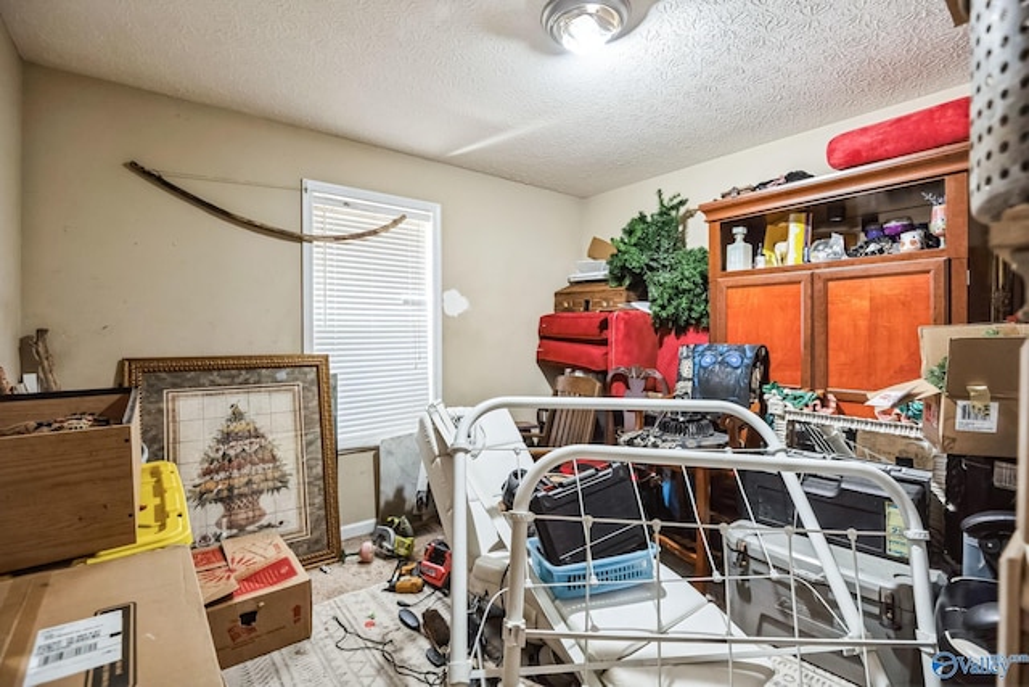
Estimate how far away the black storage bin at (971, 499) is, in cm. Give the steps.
Edge pixels: (962, 455), (960, 563)
Real size ≈ 35.5 cm
Size in pixels = sqrt((962 - 960)^2 + (563 - 455)^2) = 108 px
Focal length ≈ 450 px
Distance = focal length * real size / size in pixels = 450 * 35.5 / 108 = 147.9 cm
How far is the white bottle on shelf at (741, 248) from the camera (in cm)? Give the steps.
Edge pixels: (738, 226), (738, 270)
Real size ≈ 25.4 cm
Size in pixels = 270 - 226 = 44 px
Distance = focal length * real size / size in pixels = 450 * 25.4 / 44 = 259.8 cm
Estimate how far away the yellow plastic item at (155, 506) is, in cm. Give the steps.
Edge pixels: (85, 560), (192, 539)
Real size ≈ 31.2 cm
Size in pixels = sqrt((192 - 85)^2 + (560 - 539)^2) = 109 px
Distance = focal length * real size / size in pixels = 450 * 31.2 / 109 = 128.8 cm
